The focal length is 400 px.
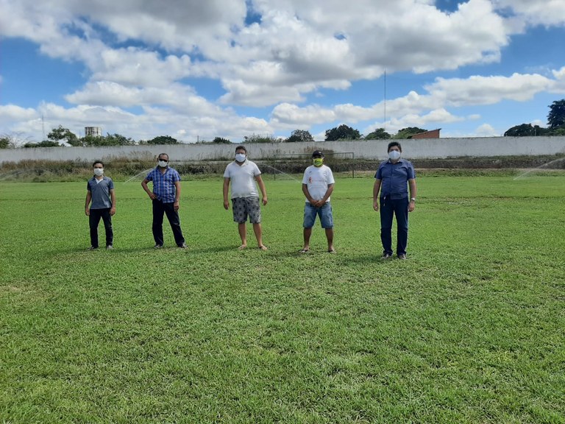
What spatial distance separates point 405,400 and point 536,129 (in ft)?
216

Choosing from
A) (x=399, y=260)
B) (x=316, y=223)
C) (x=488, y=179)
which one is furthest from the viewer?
(x=488, y=179)

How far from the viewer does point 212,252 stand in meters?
6.86

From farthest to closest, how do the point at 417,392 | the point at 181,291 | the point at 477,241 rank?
the point at 477,241 > the point at 181,291 > the point at 417,392

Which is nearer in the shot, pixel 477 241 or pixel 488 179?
pixel 477 241

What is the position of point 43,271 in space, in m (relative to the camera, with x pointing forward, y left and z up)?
(5.71, 3.44, -0.86)

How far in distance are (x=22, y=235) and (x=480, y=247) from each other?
923 centimetres

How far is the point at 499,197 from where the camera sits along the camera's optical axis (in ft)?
49.0

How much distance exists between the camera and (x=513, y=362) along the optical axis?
295 cm

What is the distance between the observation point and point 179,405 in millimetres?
2562

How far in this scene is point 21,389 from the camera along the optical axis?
2.73 metres

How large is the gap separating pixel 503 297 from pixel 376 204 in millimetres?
2642

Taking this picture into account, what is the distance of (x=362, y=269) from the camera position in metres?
5.52

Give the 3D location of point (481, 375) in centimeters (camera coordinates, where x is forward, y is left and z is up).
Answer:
(282, -141, -115)

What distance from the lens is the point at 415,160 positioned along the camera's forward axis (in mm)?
42375

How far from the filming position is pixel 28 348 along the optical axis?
3311mm

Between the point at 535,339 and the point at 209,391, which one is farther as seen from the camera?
the point at 535,339

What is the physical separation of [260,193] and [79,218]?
29.9 ft

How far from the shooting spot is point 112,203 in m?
7.34

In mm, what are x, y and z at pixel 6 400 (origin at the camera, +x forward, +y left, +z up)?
(2617, 1818, -1237)

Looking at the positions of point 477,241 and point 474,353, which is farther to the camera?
point 477,241

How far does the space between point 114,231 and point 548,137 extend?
159 ft

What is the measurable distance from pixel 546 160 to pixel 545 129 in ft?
69.4
